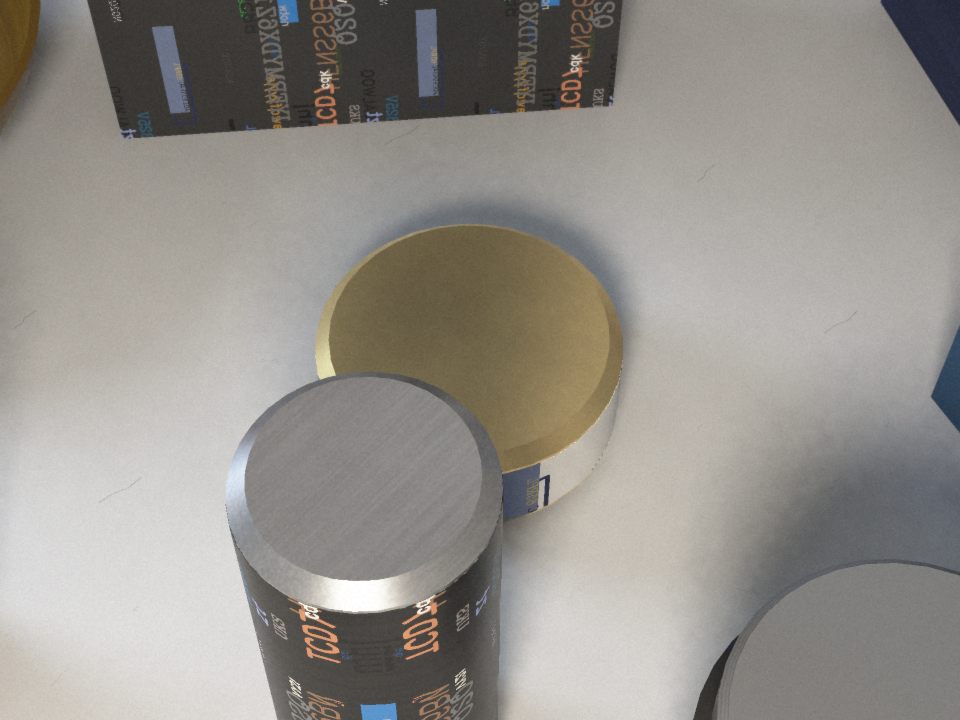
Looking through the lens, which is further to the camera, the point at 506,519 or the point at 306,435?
the point at 506,519

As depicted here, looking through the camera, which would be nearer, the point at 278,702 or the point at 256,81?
the point at 278,702

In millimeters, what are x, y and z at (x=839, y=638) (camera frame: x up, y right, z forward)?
(-55, 71, 328)

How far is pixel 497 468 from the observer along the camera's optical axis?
319mm

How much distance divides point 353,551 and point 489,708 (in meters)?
0.090

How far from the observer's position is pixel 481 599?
32.5 cm

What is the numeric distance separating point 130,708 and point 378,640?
14.2 centimetres

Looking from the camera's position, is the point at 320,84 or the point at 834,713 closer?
the point at 834,713

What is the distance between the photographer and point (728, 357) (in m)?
0.494

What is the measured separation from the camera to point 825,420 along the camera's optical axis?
1.578 ft

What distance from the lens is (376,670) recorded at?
0.324m

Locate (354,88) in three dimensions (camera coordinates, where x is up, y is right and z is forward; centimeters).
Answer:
(8.7, -4.0, 53.3)

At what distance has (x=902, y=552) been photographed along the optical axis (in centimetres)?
45.6

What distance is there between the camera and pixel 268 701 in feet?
1.414

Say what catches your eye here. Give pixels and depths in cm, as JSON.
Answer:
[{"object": "can", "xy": [490, 345], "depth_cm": 45.3}]

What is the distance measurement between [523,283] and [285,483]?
0.166m

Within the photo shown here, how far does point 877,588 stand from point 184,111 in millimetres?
294

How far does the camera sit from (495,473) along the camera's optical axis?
12.50 inches
